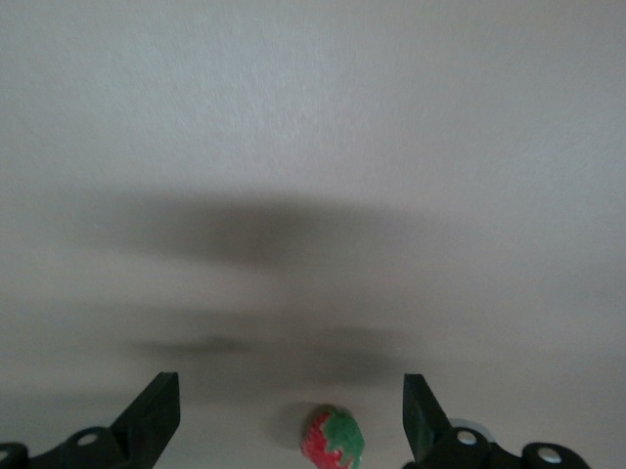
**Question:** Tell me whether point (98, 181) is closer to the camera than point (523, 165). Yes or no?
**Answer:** Yes

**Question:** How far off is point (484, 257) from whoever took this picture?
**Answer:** About 213 millimetres

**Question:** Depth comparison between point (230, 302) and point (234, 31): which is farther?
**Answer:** Point (230, 302)

